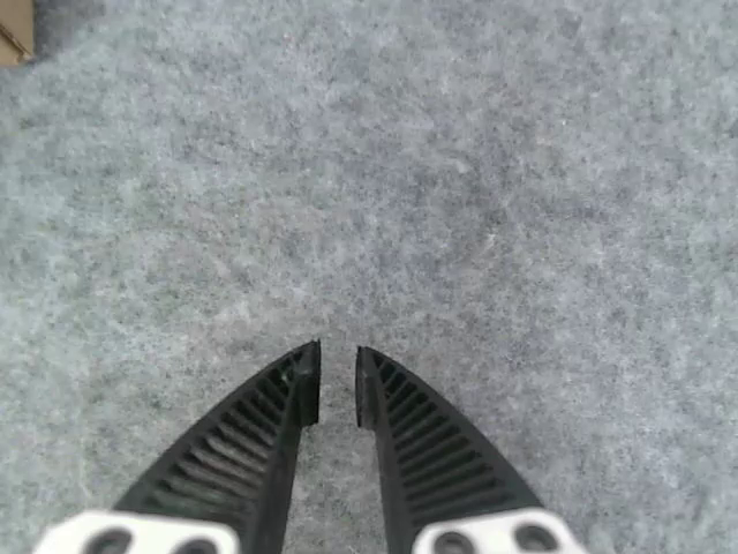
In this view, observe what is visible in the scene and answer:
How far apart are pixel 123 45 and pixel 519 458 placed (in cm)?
15.6

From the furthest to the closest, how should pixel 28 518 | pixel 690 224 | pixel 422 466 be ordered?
pixel 690 224 > pixel 28 518 > pixel 422 466

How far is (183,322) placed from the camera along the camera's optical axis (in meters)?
0.14

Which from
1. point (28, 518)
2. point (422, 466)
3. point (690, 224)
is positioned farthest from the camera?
point (690, 224)

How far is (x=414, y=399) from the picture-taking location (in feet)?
0.35

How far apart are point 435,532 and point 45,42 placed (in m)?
0.15

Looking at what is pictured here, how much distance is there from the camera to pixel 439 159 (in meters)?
0.15

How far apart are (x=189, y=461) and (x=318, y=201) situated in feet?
0.25

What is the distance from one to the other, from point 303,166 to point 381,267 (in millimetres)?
35

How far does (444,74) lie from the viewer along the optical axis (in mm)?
150

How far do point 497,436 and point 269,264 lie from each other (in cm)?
7.9

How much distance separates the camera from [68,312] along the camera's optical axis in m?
0.13

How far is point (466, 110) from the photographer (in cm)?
15.0

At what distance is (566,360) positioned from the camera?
0.15 metres

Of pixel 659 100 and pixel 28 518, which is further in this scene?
pixel 659 100

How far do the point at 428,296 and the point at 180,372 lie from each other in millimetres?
68

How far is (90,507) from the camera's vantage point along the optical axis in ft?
0.42

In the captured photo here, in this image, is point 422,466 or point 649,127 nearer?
point 422,466

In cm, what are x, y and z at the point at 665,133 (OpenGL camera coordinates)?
(8.6, 4.4, -15.8)

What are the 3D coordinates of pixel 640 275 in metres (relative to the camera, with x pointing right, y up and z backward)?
(0.076, 0.001, -0.153)

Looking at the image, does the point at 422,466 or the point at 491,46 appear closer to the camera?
the point at 422,466

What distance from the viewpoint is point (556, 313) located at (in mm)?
149

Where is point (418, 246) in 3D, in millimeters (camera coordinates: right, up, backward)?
(11, 9, -145)
